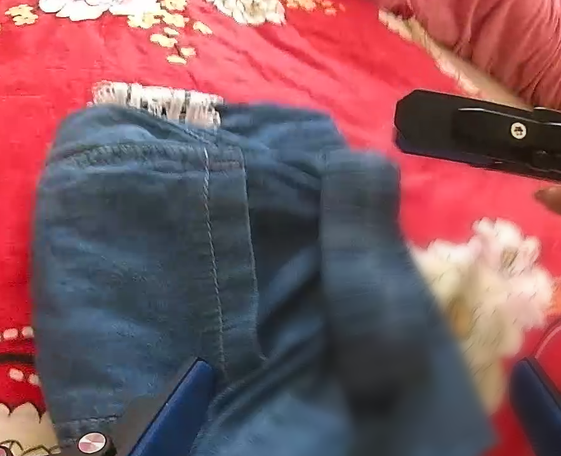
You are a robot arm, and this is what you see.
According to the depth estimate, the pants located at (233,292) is one hundred thirty millimetres from the camera.
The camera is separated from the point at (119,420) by seventy-eight millimetres.
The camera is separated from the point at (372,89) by three hundred ninety-seven millimetres.
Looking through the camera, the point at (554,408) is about sixty-eight millimetres away.
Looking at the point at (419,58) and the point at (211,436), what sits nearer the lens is the point at (211,436).
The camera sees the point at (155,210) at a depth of one hundred thirty-three millimetres.
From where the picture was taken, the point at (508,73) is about seven hundred three millimetres away.
